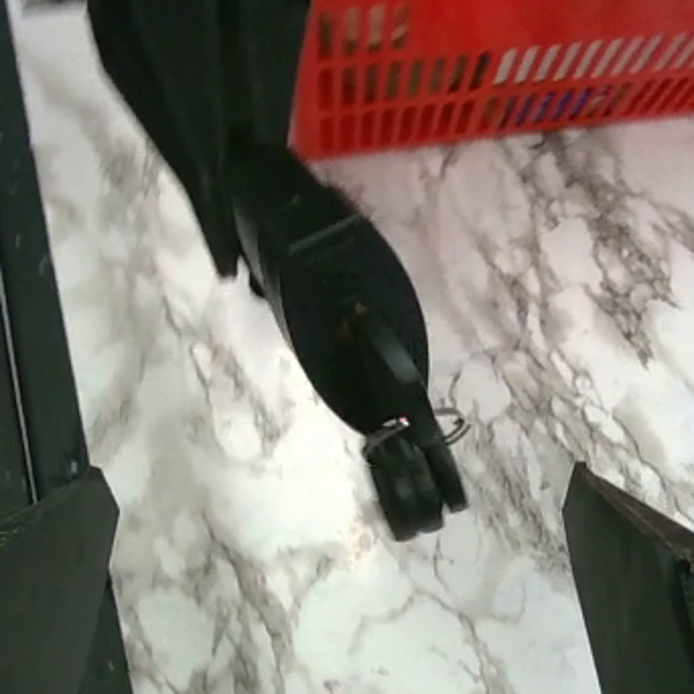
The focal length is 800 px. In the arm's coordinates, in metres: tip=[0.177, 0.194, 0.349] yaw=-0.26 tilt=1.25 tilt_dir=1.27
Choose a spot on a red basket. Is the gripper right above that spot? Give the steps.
Red basket: at (469, 19)
Spot straight below the gripper: (287, 644)
Offset right in the picture ~ 0.093 m
Offset up in the picture ~ 0.339 m
Picture right, in the arm's axes = (cos(yaw), sin(yaw)) = (cos(-0.26), sin(-0.26)) = (0.966, -0.257)
Picture up, in the arm's axes = (-sin(yaw), cos(yaw)) = (0.257, 0.966)
Move = offset right * picture right + offset up * picture up = 0.093 * (0.966, -0.257) + 0.339 * (0.257, 0.966) = (0.177, 0.304) m
Target = tip + move = (0.177, 0.194) + (0.177, 0.304) = (0.354, 0.498) m
Length of the move = sqrt(0.177**2 + 0.304**2) = 0.352 m
Lined up (within 0.02 m)? 0.352 >= 0.02, so no
